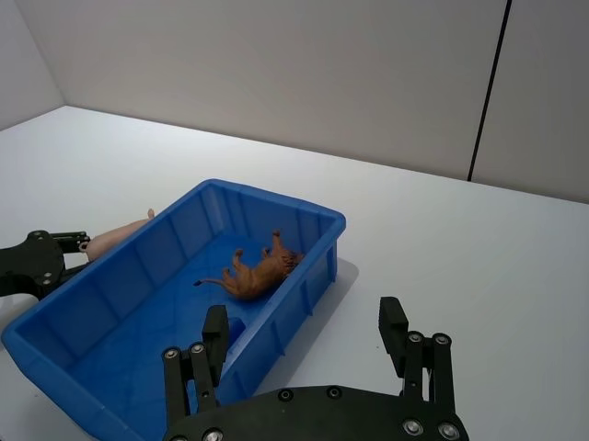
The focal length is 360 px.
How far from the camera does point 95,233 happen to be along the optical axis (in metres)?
0.483

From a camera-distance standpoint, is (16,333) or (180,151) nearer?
(16,333)

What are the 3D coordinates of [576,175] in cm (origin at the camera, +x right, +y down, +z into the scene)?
(32.8, -5.3, 41.6)

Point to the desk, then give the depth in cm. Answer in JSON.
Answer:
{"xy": [460, 239], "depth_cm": 39.9}

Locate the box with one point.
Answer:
(56,353)

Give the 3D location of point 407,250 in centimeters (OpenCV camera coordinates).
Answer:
(12.5, 3.2, 39.6)

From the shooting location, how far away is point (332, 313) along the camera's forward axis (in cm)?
34.1

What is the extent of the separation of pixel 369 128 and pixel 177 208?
299mm

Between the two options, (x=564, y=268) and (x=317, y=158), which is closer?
(x=564, y=268)

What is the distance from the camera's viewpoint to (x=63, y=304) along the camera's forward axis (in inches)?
11.76

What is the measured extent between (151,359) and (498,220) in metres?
0.395

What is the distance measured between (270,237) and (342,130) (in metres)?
0.235

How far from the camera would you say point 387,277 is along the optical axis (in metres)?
0.369

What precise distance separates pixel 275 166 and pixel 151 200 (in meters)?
0.192

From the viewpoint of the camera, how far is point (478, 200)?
0.448 meters

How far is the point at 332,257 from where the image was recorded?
0.345m

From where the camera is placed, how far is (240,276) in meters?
0.356

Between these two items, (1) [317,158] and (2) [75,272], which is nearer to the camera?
(2) [75,272]

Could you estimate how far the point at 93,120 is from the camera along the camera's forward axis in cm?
79.1
